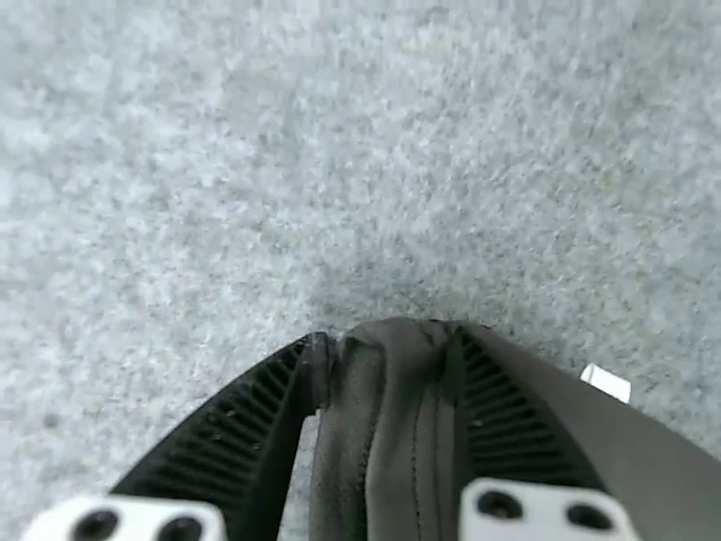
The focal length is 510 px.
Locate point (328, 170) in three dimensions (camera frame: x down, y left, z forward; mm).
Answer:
(-23, 5, 121)

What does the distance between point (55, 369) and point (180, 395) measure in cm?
3.2

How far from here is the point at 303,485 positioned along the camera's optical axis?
0.131 metres

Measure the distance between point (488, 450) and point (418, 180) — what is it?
6.3 cm

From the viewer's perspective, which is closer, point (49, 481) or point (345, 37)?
point (345, 37)

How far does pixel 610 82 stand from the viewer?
11.9cm

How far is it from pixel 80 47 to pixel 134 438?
3.77 inches

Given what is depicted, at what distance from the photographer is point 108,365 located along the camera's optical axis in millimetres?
130

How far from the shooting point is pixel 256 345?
13.0cm

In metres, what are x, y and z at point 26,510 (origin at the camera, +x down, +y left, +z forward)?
(0.066, 0.087, 0.138)

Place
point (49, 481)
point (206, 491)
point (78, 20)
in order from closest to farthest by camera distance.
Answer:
1. point (206, 491)
2. point (78, 20)
3. point (49, 481)

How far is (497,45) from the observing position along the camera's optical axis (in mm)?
117

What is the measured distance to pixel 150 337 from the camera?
0.128 metres

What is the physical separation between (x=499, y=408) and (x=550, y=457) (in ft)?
0.046

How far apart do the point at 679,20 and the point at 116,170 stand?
135mm

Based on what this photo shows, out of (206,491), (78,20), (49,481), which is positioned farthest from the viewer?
(49,481)

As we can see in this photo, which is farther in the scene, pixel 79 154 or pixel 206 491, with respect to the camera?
pixel 79 154

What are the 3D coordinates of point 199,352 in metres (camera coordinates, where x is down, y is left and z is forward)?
(0.022, 0.037, 0.130)

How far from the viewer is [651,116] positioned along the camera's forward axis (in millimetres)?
121

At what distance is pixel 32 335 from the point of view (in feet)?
0.416

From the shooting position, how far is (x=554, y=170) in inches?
4.85

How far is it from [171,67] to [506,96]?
0.251ft
